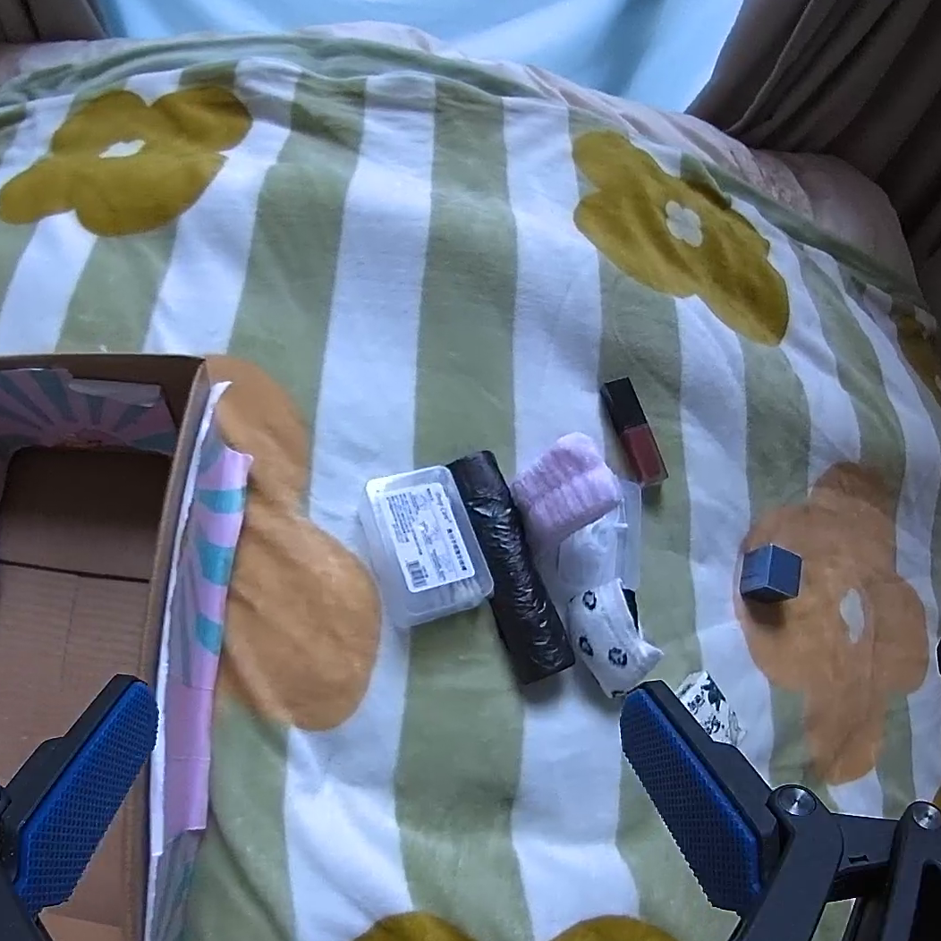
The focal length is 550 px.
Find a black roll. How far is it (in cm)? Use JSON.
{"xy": [512, 565], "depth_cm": 33.3}
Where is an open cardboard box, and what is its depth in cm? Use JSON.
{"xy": [68, 597], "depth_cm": 30.0}
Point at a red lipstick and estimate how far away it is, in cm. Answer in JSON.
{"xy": [633, 431], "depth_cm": 37.1}
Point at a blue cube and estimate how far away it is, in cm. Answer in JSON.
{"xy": [767, 572], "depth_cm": 34.6}
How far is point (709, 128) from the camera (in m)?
0.54
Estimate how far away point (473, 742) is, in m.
0.31
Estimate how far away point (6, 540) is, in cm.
30.0
